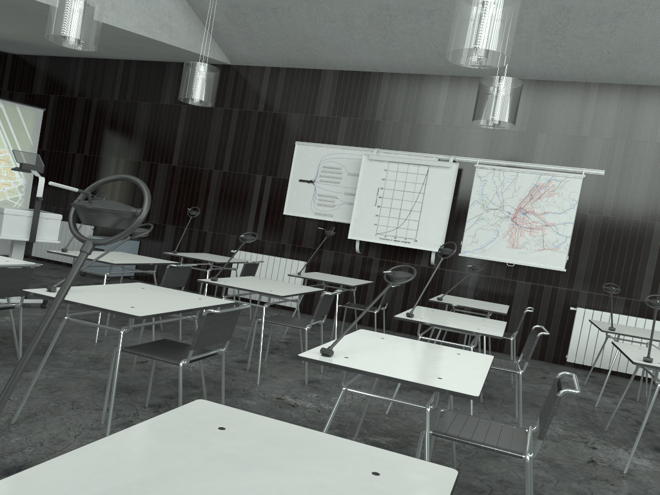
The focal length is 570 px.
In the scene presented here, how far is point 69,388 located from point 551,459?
114 inches

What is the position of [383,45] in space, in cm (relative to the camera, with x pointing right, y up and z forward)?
(65, 242, 685)

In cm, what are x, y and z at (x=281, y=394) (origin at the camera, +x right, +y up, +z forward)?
(-33, -100, 389)

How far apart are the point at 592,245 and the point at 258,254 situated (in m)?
4.13

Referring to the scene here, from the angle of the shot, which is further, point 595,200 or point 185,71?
point 595,200

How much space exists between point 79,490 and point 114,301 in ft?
6.29

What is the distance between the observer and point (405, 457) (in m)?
1.35

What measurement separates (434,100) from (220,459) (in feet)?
21.5

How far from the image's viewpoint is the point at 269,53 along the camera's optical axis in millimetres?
7595

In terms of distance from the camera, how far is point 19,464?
7.88 feet

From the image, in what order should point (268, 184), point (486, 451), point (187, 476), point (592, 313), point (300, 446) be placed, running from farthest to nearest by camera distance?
point (268, 184), point (592, 313), point (486, 451), point (300, 446), point (187, 476)

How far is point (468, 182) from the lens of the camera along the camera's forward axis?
273 inches

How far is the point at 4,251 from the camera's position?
9108mm

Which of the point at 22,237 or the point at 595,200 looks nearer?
the point at 22,237

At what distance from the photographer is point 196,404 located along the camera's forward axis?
4.92 ft

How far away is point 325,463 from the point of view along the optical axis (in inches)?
49.1

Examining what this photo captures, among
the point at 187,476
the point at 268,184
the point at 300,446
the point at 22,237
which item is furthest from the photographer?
the point at 268,184

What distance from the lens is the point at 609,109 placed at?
649 cm

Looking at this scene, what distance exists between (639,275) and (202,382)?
512 centimetres

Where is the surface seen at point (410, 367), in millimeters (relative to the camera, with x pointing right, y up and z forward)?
(325, -485, 2317)

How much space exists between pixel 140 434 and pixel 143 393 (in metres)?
2.42

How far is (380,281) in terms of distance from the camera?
726 centimetres

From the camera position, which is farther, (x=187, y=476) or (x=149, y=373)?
(x=149, y=373)
